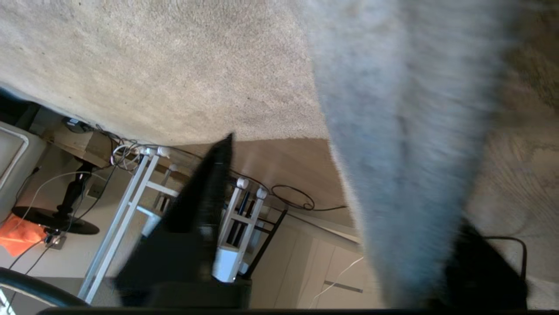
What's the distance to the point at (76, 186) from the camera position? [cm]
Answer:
I'd say 170.0 cm.
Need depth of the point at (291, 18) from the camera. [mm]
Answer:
Around 208 mm.
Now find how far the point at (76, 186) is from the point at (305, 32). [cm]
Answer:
Straight line: 195.3 cm.
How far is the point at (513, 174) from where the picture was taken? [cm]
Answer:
Somewhere near 32.6 cm.
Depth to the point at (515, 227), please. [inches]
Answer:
About 19.2 in.
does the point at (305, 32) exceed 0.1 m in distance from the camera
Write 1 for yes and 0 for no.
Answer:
1
